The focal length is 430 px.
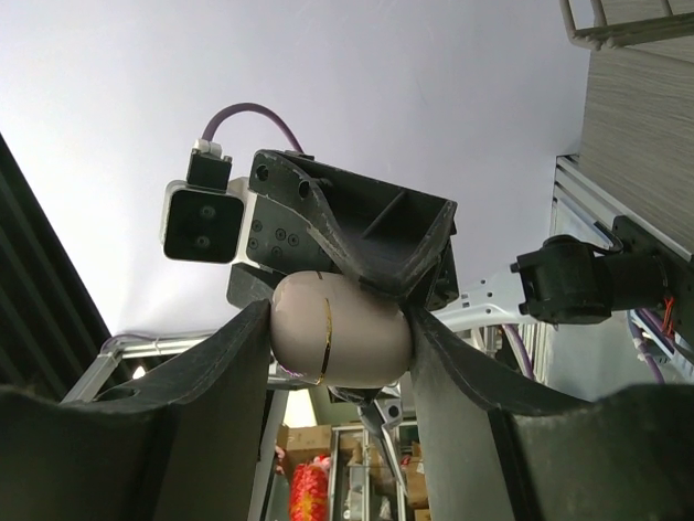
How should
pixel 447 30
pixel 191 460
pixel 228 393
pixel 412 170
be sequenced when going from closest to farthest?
pixel 191 460
pixel 228 393
pixel 447 30
pixel 412 170

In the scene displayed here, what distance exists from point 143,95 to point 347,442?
4045mm

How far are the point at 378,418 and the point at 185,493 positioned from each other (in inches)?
28.94

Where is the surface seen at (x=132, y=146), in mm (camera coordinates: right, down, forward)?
(-365, -195, 733)

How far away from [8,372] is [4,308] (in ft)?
1.026

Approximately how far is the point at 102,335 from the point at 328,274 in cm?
271.6

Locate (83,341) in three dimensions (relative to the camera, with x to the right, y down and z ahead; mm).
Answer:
(-1488, 458, 2420)

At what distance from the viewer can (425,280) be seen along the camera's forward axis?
0.652 ft

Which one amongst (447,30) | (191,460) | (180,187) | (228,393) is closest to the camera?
(191,460)

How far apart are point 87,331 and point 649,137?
106.94 inches

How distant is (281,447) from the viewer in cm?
416.8

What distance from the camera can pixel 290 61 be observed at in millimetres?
657

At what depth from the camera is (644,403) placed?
0.114ft

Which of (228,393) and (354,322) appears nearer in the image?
(228,393)

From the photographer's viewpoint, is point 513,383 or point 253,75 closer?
point 513,383

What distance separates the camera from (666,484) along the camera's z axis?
1.29 inches

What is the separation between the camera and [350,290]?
138mm

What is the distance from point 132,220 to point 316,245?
0.703m

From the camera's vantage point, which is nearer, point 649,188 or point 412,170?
point 649,188

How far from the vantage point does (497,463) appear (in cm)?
5.9

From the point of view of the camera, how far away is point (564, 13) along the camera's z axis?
0.953ft

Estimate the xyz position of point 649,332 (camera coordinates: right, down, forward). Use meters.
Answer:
(0.353, 0.084, 0.497)

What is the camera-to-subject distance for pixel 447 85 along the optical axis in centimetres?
66.6
